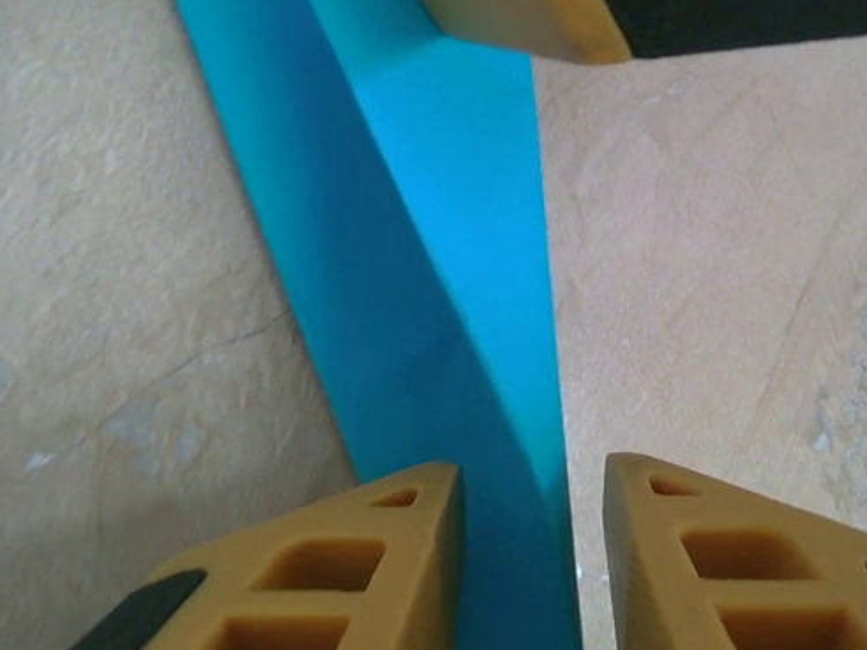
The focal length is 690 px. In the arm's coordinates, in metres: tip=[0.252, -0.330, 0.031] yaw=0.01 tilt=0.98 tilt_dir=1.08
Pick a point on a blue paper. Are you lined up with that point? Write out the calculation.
Blue paper: pixel (382, 136)
Going straight down, the gripper lands at: (528, 485)
Error right in the image ~ -0.025 m
Error up in the image ~ 0.047 m
Image right, in the arm's axes = (cos(yaw), sin(yaw)) = (cos(0.01), sin(0.01)) = (1.000, 0.010)
Image up, in the arm's axes = (-sin(yaw), cos(yaw)) = (-0.010, 1.000)
Move = error right * image right + error up * image up = -0.025 * (1.000, 0.010) + 0.047 * (-0.010, 1.000) = (-0.025, 0.047) m
New position = tip + move = (0.252, -0.330) + (-0.025, 0.047) = (0.227, -0.283) m
Length of the move = sqrt((-0.025)**2 + 0.047**2) = 0.053 m
Lined up (within 0.02 m)? 0.053 >= 0.02, so no
